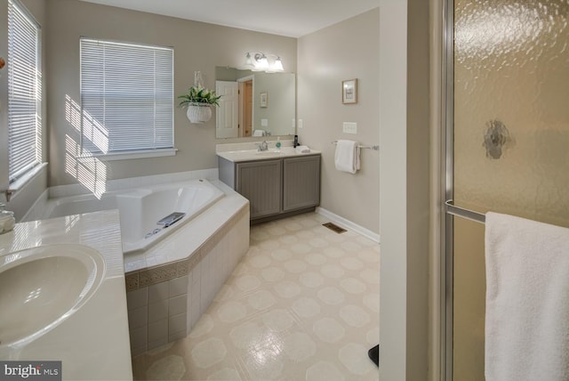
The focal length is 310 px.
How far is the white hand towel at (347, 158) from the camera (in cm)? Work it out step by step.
Edge pixels: (347, 139), (347, 172)
Real size ≈ 37.4 cm
Size in the image = 172 − 139 = 33 px
Distance from the camera = focal length × real size / size in the image = 310 × 37.4 / 33 = 351.3 cm
